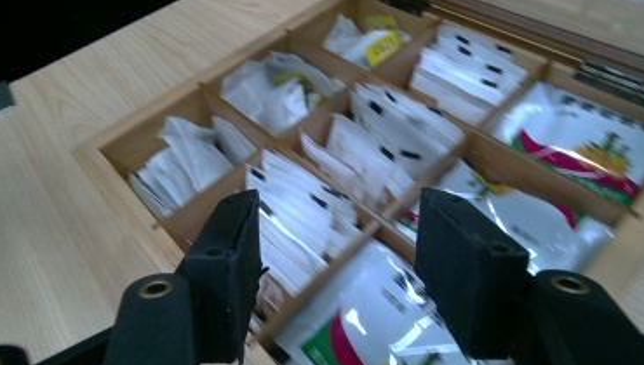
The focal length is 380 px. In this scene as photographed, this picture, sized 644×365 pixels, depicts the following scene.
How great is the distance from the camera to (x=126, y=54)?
1.247 feet

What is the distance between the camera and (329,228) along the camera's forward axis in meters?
0.16

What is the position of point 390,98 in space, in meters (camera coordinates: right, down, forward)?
(0.035, -0.044, 0.198)

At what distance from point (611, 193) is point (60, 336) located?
293 mm

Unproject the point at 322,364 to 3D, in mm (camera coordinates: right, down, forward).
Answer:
(0, 68, 139)

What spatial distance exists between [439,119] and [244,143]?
103 mm

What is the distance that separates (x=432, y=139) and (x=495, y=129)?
3.7 cm

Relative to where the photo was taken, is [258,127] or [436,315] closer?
[436,315]

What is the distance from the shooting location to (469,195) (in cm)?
16.8

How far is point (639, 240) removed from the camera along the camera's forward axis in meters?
0.14

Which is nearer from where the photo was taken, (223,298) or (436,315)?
(223,298)

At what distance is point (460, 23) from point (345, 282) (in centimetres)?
18.0

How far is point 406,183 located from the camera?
173 millimetres

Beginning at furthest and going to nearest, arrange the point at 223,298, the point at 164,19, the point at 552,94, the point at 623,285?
the point at 164,19 > the point at 552,94 > the point at 623,285 > the point at 223,298

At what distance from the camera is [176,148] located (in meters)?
0.22

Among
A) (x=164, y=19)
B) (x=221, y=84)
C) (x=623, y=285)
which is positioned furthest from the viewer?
(x=164, y=19)

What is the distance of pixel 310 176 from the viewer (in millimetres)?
174

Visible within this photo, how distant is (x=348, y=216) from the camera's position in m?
0.16

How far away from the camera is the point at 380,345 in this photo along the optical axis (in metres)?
0.14

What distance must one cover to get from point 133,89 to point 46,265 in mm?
177

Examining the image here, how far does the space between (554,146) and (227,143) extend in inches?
6.66

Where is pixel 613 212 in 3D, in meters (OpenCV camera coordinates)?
(0.116, 0.012, 0.154)

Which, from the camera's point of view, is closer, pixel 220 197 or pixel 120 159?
pixel 220 197
